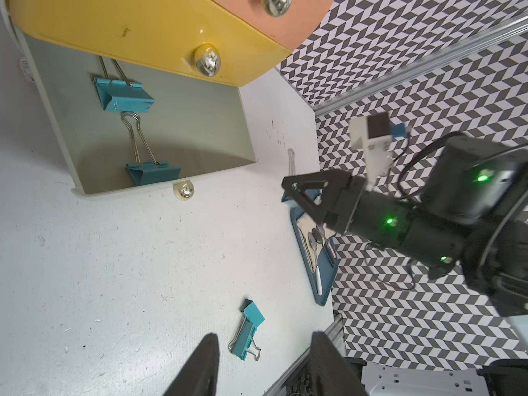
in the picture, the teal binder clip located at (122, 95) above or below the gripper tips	above
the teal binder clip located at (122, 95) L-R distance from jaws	left by 143 mm
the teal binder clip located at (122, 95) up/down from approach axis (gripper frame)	up by 86 mm
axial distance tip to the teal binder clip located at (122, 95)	205 mm
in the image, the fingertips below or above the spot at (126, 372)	above
